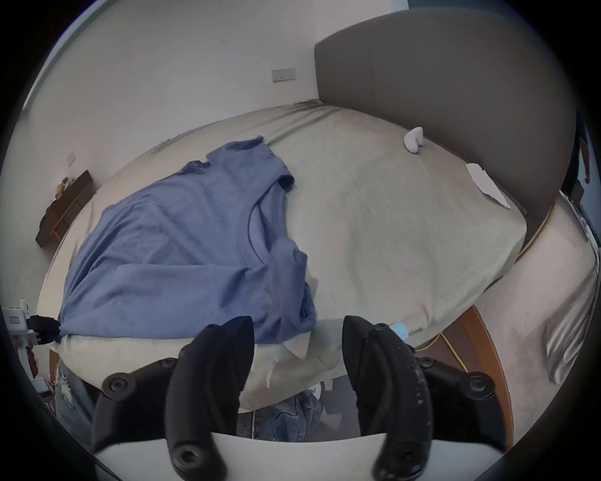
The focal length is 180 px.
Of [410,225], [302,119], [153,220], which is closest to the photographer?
[410,225]

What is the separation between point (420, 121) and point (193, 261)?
71.5cm

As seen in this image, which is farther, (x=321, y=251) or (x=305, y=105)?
(x=305, y=105)

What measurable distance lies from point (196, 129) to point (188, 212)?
3.944 ft

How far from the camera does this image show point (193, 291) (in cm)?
16.9

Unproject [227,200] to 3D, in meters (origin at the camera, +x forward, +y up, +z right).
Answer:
(0.266, 0.065, -0.118)

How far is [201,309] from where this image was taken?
7.04 inches

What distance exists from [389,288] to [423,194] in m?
0.188

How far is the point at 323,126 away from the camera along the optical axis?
523 mm

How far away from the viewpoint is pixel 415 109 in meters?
0.406

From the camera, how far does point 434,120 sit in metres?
0.356

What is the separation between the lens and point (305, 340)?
0.127 meters

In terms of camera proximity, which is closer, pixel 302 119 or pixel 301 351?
pixel 301 351

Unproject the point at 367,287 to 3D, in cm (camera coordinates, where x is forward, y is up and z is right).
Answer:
(15.3, -4.3, 6.2)

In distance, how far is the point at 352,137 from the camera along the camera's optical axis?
1.386 ft

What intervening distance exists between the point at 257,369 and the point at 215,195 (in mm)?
273

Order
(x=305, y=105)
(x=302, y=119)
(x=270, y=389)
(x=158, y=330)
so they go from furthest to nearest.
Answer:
(x=305, y=105), (x=302, y=119), (x=158, y=330), (x=270, y=389)

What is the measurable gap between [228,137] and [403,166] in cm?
60.7

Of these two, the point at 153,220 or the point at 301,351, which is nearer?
the point at 301,351

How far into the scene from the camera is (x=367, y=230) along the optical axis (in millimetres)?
199

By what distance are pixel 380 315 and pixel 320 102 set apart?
137.6cm

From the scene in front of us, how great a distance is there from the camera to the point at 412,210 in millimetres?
213

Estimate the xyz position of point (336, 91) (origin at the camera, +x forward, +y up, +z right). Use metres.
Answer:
(0.821, 0.913, 0.216)
